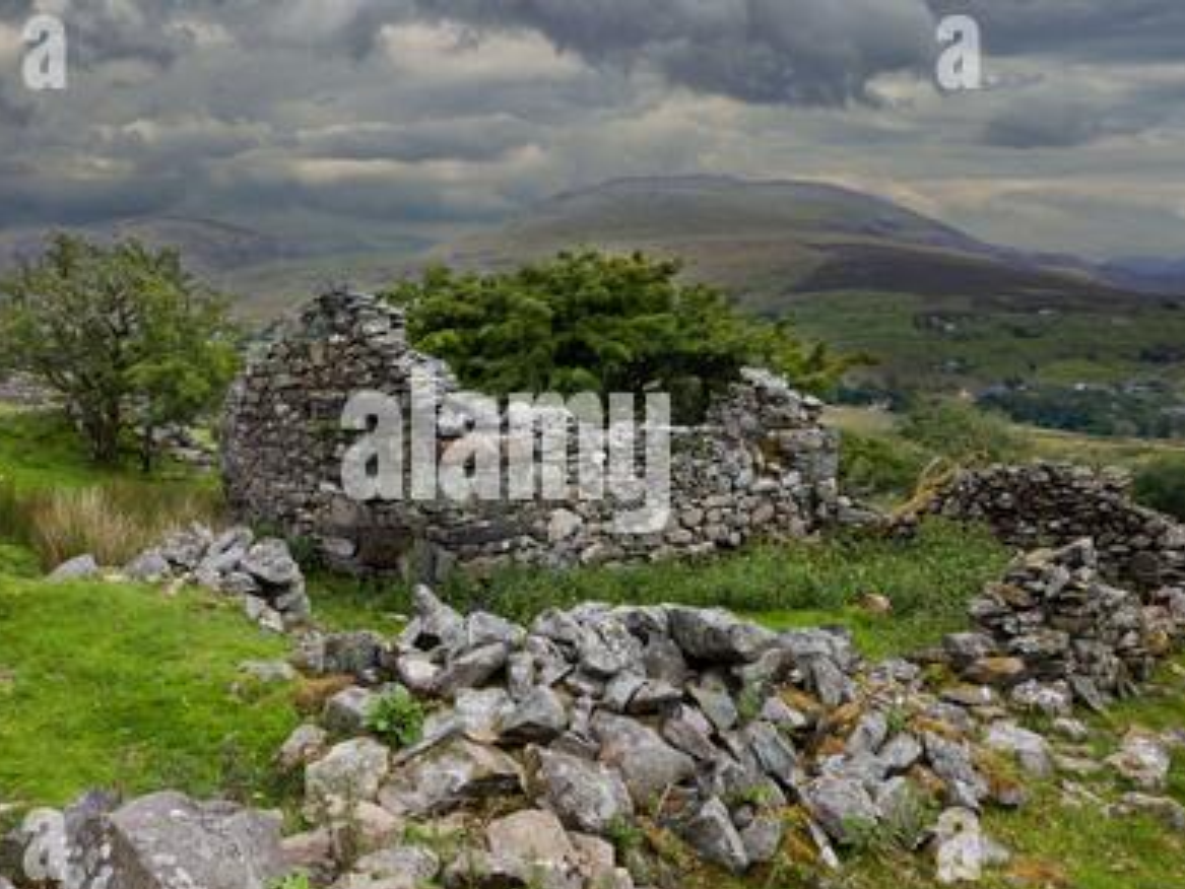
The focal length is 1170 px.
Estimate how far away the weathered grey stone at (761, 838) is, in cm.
727.7
